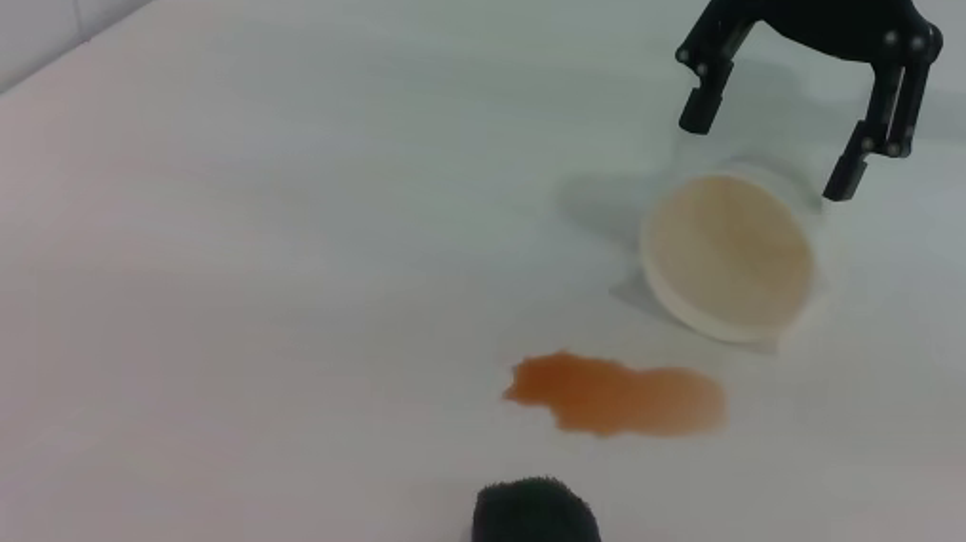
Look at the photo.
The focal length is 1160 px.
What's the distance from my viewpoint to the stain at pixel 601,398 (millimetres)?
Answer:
429
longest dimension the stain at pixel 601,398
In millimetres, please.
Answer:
79
